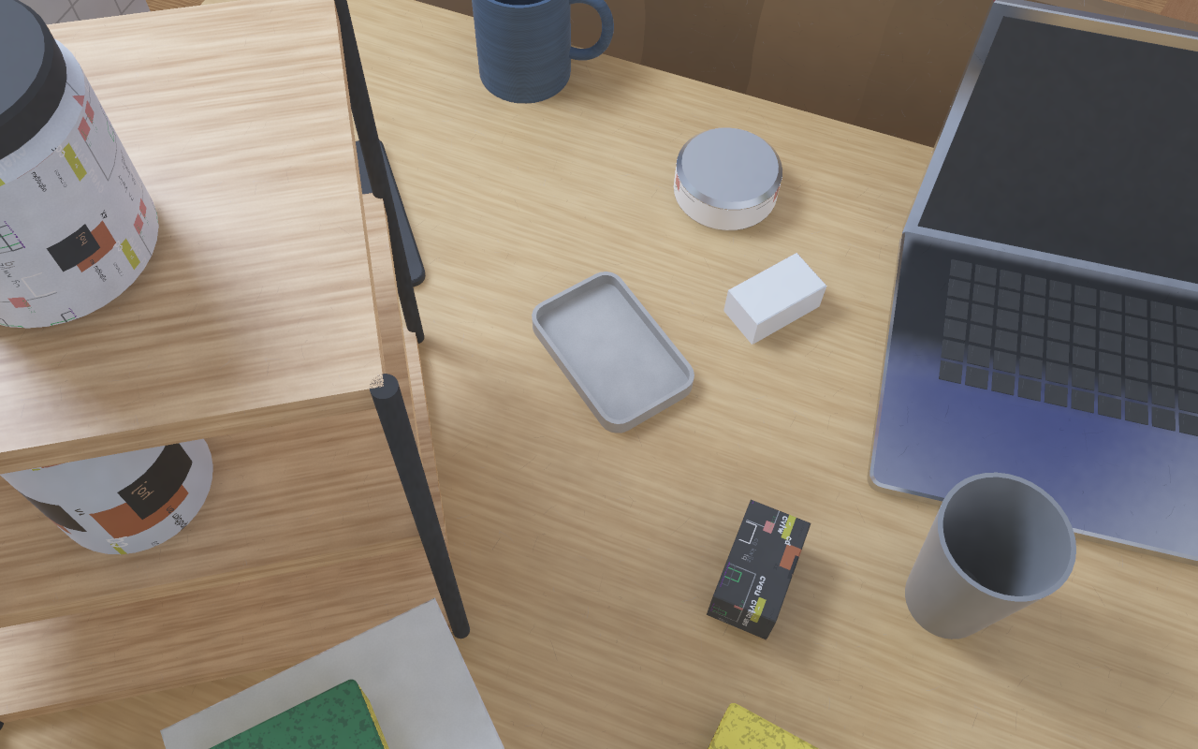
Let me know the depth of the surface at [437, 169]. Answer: around 88.1 cm
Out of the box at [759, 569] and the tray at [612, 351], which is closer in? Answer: the box
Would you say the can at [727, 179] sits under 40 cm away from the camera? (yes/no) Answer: no
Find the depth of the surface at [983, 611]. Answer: around 61.7 cm
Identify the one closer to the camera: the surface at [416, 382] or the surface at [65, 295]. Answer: the surface at [65, 295]
